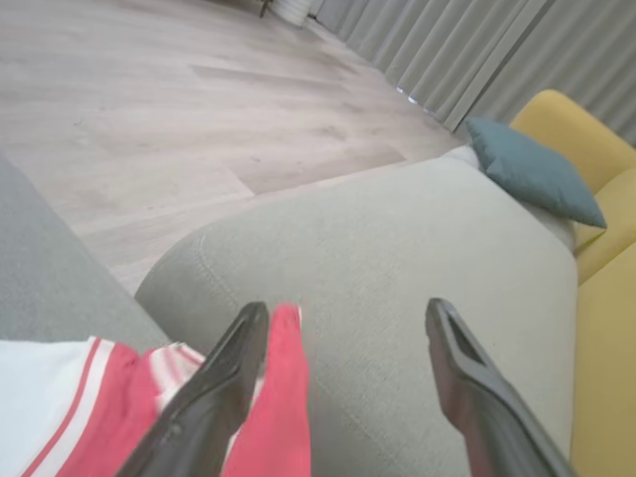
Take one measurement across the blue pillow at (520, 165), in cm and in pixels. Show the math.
Real size ≈ 50.3 cm
Opposite edges: (470, 139), (600, 209)
Apparent size = √((600 - 470)² + (209 - 139)²) = 148 px
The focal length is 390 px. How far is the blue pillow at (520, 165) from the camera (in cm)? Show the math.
Depth = focal length × real size / apparent size = 390 × 50.3 / 148 = 132.5 cm
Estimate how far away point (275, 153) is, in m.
1.396
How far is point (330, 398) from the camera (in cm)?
39.7
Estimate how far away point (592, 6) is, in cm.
257.2
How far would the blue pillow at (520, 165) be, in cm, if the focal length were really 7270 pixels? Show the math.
Depth = focal length × real size / apparent size = 7270 × 50.3 / 148 = 2470.8 cm
